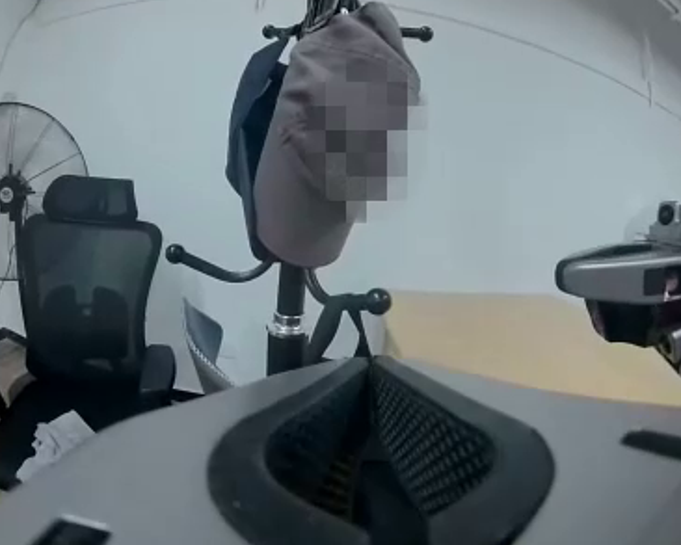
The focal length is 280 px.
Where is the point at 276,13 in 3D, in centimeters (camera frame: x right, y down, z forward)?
(-33.5, -119.8, 96.4)

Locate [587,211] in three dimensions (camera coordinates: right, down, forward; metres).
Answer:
(1.409, -0.289, 1.243)

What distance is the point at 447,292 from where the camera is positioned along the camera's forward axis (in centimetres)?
133.4

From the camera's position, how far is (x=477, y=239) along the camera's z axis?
4.169ft

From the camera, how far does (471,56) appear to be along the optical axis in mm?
1032

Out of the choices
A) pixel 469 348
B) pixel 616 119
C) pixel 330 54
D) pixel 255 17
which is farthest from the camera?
pixel 616 119

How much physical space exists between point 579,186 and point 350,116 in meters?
1.712

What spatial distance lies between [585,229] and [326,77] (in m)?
1.779

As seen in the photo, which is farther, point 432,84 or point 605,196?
point 605,196

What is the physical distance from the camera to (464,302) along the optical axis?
4.099ft

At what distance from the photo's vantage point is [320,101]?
191 millimetres

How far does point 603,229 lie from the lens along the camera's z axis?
1272 millimetres

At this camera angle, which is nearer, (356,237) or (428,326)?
(428,326)

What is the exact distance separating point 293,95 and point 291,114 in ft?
0.053

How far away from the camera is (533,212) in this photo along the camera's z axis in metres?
1.243

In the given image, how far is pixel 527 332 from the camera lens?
94.0cm

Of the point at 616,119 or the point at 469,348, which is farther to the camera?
the point at 616,119

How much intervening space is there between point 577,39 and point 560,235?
122.9 cm

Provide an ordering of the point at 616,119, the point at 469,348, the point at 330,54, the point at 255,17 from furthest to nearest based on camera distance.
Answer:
the point at 616,119
the point at 255,17
the point at 469,348
the point at 330,54

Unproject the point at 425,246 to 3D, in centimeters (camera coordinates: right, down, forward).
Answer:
(39.5, -11.5, 127.3)

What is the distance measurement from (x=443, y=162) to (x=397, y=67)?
113.3 cm

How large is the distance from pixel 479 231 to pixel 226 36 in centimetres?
156.6

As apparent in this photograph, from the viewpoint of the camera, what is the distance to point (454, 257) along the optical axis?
1290 millimetres
